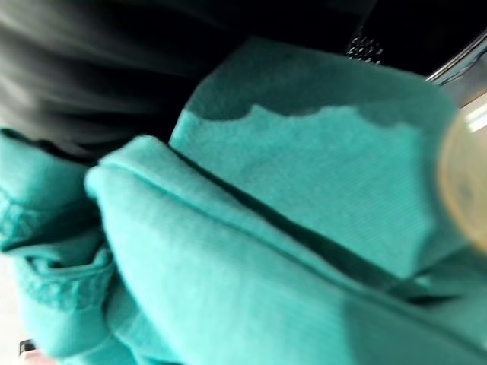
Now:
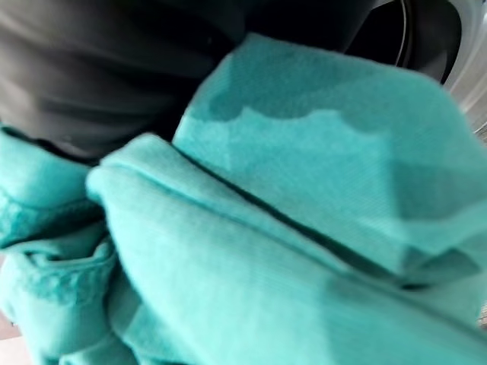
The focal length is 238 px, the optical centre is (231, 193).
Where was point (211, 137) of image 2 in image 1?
moved
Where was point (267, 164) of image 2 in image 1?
moved
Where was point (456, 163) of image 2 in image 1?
out of view
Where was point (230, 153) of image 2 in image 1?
moved
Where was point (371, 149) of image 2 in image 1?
moved
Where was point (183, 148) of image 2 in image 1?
moved
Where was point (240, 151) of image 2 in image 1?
moved
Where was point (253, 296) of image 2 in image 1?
moved
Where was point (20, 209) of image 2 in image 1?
moved
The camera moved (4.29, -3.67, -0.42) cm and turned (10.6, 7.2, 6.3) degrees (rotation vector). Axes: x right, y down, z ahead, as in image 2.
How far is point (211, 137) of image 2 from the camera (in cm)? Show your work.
Same point in image 1: it moved, so can't triangulate
Depth by eye ≈ 6.4 cm
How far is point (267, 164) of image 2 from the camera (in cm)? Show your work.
Same point in image 1: it moved, so can't triangulate
Depth by eye ≈ 5.9 cm
